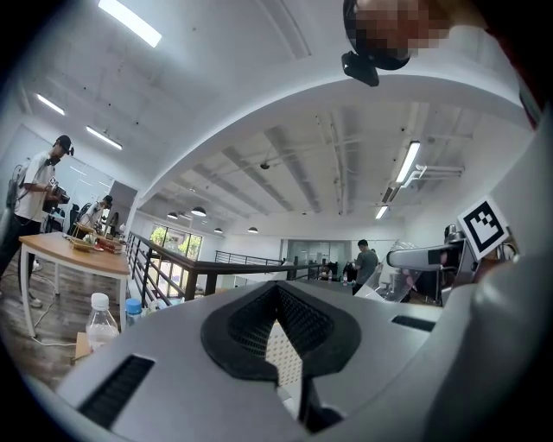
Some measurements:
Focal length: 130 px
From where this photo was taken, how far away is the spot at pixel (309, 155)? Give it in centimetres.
300.2 cm
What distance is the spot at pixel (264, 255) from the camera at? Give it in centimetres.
640.6 cm
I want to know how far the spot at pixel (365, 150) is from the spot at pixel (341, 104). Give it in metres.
2.333 m
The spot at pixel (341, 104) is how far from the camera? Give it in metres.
0.694 m
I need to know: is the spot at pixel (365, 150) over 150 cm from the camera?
Yep
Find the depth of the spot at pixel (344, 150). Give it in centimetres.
241.0 cm
